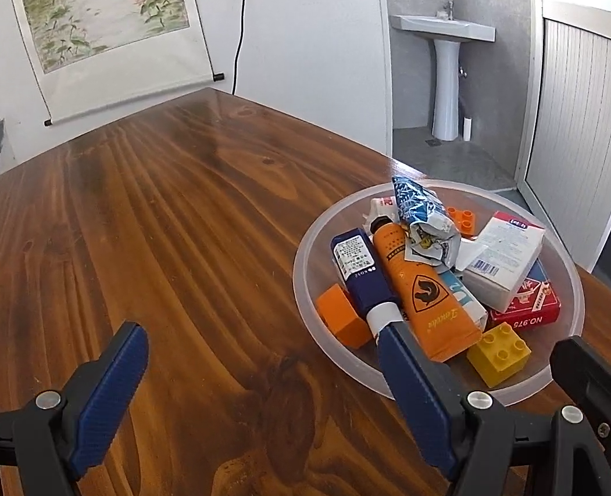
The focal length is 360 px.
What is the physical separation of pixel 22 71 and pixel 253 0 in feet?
3.24

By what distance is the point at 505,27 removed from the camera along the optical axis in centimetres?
139.6

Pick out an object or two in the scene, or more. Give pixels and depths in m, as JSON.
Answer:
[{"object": "brown plank table", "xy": [91, 262], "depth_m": 0.329}]

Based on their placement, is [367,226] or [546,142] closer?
[367,226]

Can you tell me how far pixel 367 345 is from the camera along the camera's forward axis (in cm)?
23.5

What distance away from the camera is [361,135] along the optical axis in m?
1.40

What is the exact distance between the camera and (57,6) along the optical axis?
866 mm

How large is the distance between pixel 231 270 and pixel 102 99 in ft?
4.13

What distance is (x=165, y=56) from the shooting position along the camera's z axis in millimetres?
1093

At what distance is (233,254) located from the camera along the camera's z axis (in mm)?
324

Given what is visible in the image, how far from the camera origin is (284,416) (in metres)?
0.20

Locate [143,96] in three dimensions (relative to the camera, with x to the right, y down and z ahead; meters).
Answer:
(-0.605, -0.582, 1.176)

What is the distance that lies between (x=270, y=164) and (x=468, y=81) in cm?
208.6

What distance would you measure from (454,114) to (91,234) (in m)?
2.27

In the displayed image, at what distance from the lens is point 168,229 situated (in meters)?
0.36

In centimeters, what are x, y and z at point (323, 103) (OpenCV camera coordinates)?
(7.9, -55.4, 129.7)

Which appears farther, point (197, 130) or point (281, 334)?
point (197, 130)
